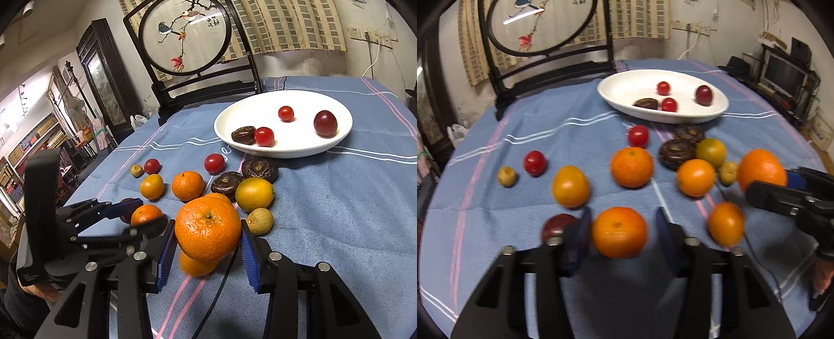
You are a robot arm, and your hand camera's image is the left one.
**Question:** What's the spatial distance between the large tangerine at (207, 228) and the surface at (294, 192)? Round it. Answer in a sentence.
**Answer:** The distance is about 13 cm.

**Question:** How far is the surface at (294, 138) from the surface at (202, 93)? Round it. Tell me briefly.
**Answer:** Approximately 36 cm.

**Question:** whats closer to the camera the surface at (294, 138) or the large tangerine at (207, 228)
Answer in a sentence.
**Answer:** That's the large tangerine at (207, 228).

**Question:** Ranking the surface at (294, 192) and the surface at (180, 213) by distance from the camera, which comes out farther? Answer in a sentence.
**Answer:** I'd go with the surface at (294, 192).

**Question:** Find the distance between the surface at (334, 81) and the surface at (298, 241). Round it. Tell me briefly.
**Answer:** About 57 cm.

